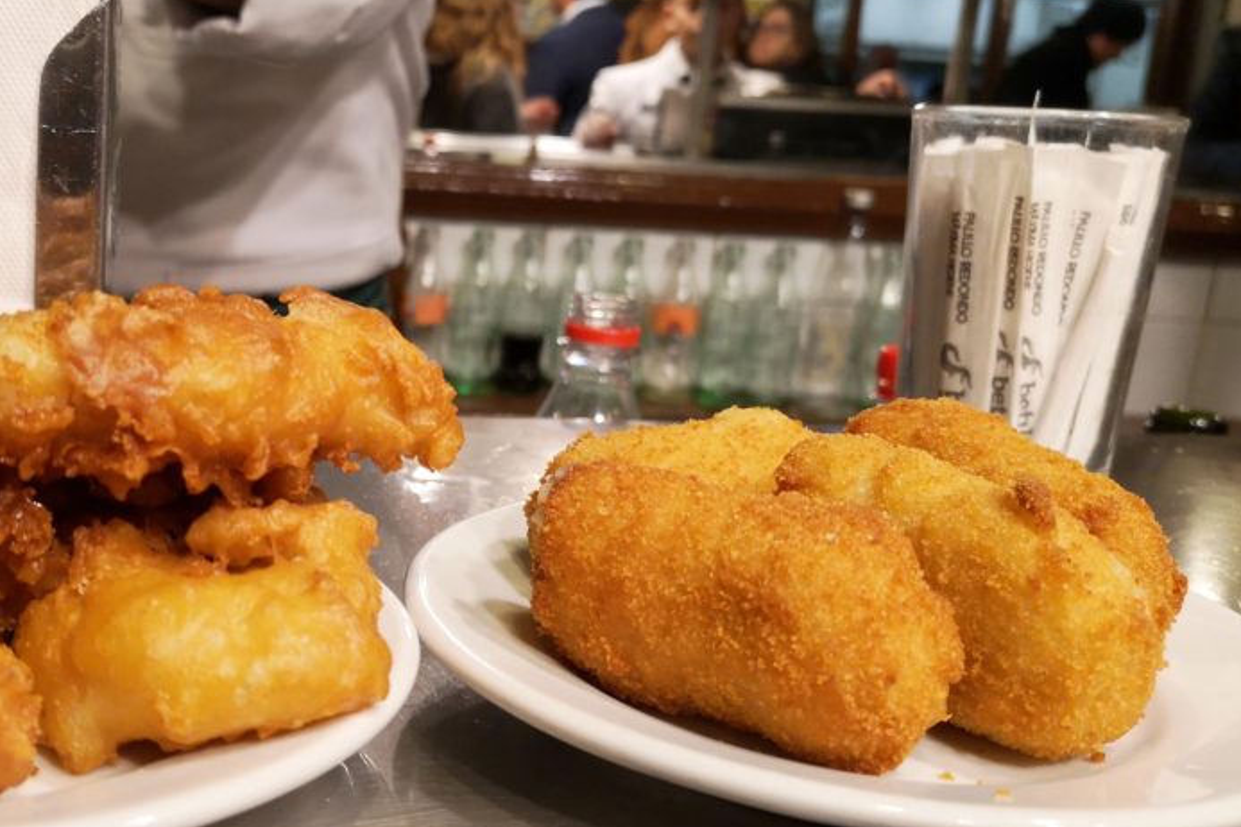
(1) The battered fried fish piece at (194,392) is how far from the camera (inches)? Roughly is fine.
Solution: about 14 in
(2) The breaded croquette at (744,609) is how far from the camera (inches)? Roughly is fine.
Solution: about 15 in
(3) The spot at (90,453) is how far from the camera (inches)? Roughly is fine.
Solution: about 14 in
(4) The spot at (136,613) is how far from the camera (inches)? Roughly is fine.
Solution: about 14 in
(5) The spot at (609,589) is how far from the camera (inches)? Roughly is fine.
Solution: about 15 in
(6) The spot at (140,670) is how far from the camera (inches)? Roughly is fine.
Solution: about 14 in
